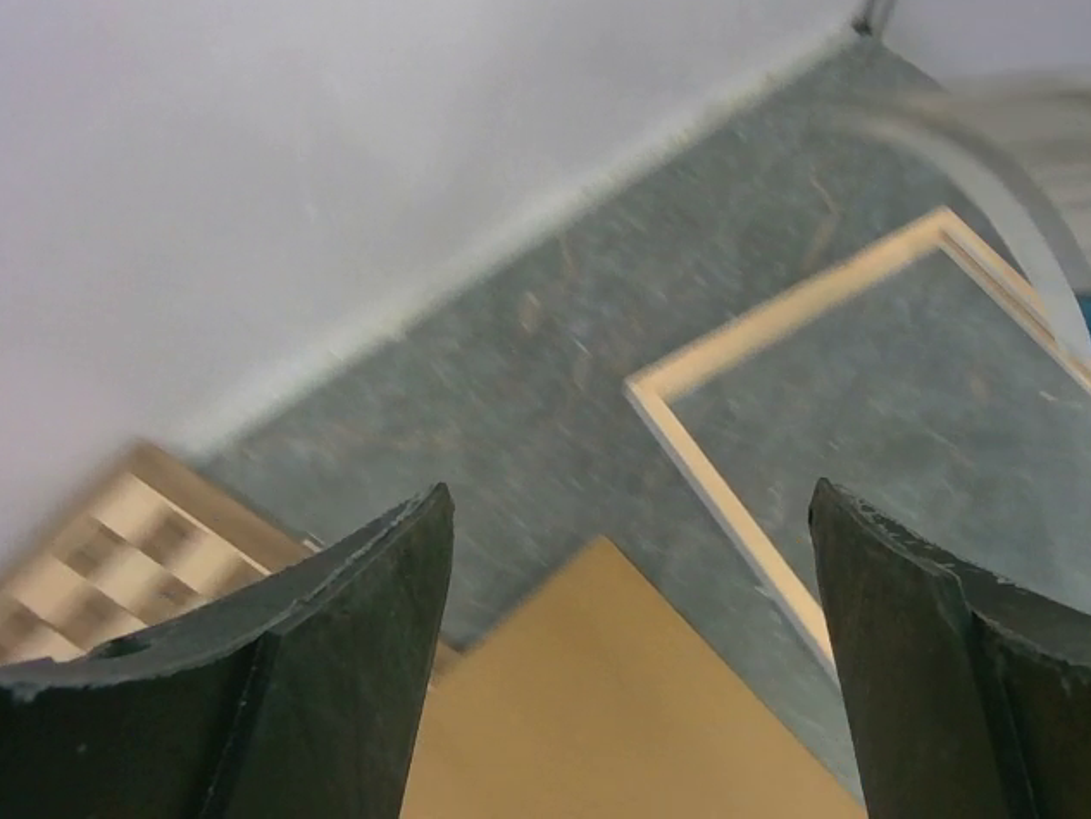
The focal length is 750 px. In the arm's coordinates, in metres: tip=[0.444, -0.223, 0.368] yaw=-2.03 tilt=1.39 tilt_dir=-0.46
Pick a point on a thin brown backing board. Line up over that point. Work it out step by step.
Thin brown backing board: at (592, 719)
Where the gripper would land: (612, 716)
Offset right in the image ≈ -0.012 m
Offset up in the image ≈ -0.001 m
Image right, in the arm's axes = (cos(yaw), sin(yaw)) = (cos(-2.03), sin(-2.03)) = (-0.443, -0.896)
Image up, in the arm's axes = (-sin(yaw), cos(yaw)) = (0.896, -0.443)
Move = offset right × image right + offset up × image up = -0.012 × (-0.443, -0.896) + (-0.001) × (0.896, -0.443) = (0.004, 0.011) m
New position = tip + move = (0.444, -0.223) + (0.004, 0.011) = (0.448, -0.212) m
Distance to move = √(0.004² + 0.011²) = 0.012 m
Lined up before the move (within 0.02 m)? 0.012 < 0.02, so yes
